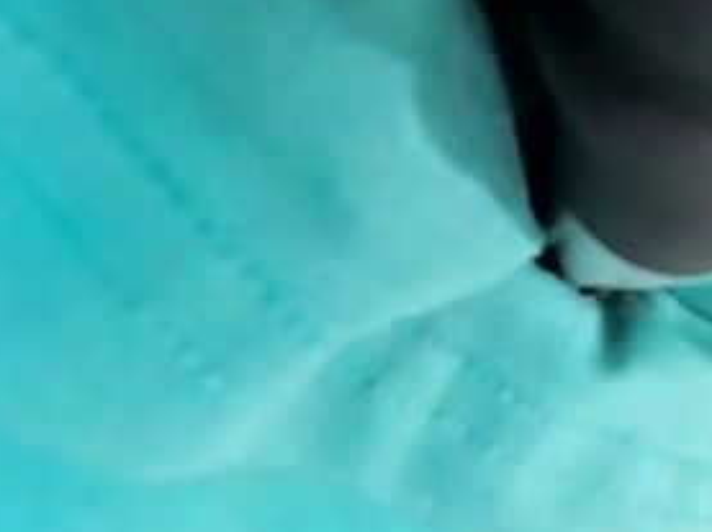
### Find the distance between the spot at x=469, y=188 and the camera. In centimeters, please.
About 8.2 centimeters

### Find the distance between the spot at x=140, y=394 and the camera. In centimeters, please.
About 9.4 centimeters

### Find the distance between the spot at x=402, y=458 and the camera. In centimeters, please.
About 10.6 centimeters

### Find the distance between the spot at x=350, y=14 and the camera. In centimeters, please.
About 7.2 centimeters

